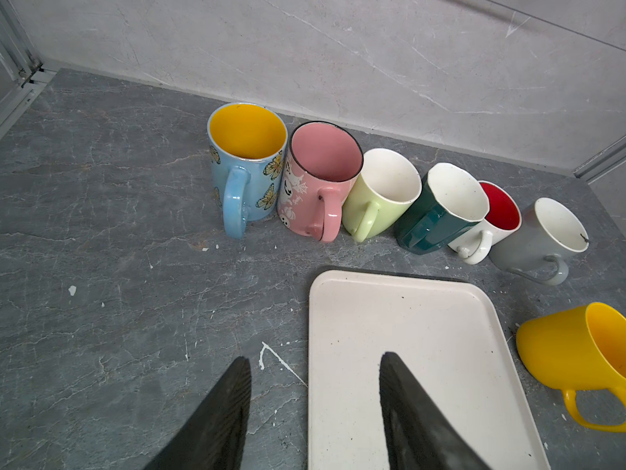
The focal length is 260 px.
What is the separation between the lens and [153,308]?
0.937 ft

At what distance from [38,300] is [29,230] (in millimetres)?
80

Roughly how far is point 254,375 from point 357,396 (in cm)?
11.2

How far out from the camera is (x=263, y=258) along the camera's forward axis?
0.341 m

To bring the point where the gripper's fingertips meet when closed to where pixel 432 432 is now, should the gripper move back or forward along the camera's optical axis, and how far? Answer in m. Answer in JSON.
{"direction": "back", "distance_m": 0.034}

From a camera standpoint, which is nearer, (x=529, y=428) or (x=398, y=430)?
(x=398, y=430)

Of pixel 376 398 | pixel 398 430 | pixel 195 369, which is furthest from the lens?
pixel 376 398

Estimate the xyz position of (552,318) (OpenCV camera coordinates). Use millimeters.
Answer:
(302, 98, 331)

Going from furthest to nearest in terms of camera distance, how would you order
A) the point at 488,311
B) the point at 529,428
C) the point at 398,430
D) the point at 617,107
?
the point at 617,107
the point at 488,311
the point at 529,428
the point at 398,430

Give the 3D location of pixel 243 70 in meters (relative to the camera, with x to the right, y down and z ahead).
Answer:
(-0.121, -0.268, 0.448)

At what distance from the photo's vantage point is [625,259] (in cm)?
52.1

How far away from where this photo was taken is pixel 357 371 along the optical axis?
301mm

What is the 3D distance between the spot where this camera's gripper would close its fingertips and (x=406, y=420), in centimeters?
3.4

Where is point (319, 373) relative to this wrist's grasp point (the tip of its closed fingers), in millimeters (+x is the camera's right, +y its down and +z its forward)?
(6, 92, 194)

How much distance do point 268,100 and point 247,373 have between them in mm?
494

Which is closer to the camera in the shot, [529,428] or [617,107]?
[529,428]

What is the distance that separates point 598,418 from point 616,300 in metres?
0.229

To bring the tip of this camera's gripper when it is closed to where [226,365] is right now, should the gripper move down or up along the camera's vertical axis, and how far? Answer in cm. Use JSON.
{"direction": "down", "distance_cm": 7.8}

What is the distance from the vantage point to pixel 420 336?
1.113 feet

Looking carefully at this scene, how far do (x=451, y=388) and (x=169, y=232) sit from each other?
38.3 cm

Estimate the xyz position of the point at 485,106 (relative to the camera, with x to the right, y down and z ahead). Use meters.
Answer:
(0.346, -0.241, 0.510)

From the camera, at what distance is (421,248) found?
372 millimetres

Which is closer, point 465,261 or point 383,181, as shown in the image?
point 383,181

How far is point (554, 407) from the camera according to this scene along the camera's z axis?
1.122 ft

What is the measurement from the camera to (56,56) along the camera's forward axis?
0.426 metres

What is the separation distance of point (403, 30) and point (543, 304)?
465 mm

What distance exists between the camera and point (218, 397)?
0.074 meters
